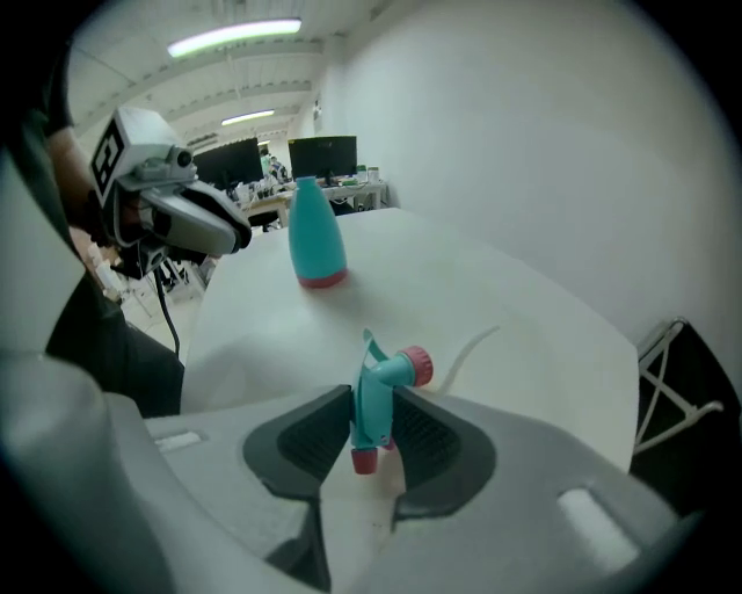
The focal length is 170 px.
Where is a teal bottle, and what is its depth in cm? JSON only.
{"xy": [315, 240], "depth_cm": 21.6}
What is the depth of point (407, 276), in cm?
27.7
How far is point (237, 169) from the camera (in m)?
1.042
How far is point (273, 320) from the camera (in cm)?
20.9
